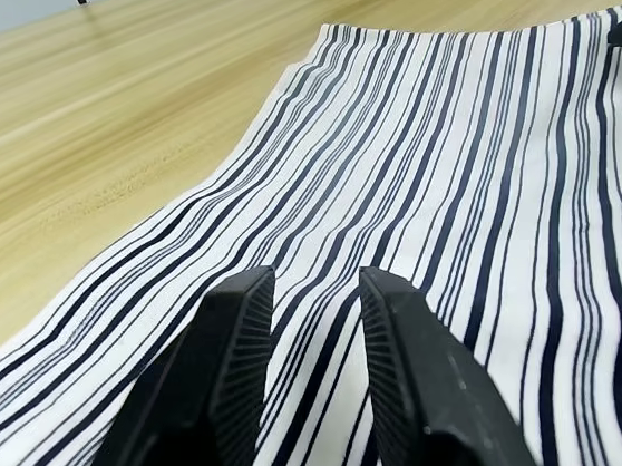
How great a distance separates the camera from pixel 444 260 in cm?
13.7

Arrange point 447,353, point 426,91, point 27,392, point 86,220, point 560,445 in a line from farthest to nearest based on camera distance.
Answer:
point 426,91, point 86,220, point 27,392, point 560,445, point 447,353

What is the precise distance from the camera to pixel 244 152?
208mm

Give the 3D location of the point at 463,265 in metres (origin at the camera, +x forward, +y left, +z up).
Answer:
(0.134, -0.062, -0.013)

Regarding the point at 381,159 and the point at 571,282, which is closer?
the point at 571,282

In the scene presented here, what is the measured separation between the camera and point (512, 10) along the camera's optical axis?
1.012 feet

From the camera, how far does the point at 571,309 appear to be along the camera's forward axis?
11.1 centimetres

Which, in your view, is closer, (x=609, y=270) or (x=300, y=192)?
(x=609, y=270)

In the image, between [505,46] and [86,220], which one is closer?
[86,220]

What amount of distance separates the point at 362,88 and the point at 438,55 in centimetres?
6.6

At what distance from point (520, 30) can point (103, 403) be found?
0.362 meters

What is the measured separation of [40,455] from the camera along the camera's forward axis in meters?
0.100

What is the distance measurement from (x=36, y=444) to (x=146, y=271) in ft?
0.229

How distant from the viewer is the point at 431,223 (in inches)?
6.05

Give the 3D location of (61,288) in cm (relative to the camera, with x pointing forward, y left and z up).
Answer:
(14.5, 10.4, -2.3)

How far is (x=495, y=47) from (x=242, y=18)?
10.88 inches

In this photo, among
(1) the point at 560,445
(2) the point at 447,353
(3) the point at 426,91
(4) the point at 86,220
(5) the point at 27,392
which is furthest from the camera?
(3) the point at 426,91

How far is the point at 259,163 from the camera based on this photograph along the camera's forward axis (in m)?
0.200

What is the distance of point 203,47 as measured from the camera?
344 millimetres

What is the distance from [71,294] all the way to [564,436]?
0.181m

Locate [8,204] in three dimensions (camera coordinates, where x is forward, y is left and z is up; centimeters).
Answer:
(19.6, 16.8, 1.5)

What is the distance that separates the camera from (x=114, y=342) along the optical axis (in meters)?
0.127

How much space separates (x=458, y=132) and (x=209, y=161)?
0.147 metres
